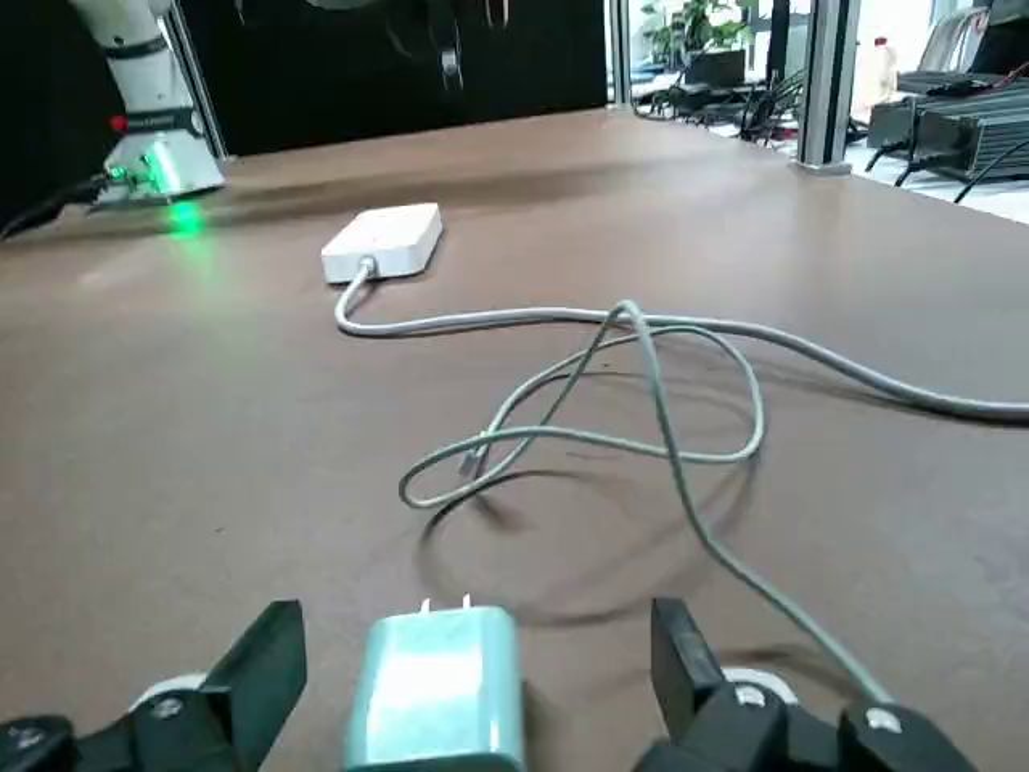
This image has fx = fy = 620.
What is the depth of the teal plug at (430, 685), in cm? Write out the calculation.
Real span ≈ 4.1 cm
Opposite edges: (357, 685), (520, 685)
Span in the image = 520 − 357 = 163 px
Distance from the camera = focal length × real span / span in the image = 620 × 4.1 / 163 = 15.6 cm
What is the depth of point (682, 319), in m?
0.359
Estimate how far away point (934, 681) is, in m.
0.165
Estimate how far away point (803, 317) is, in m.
0.374
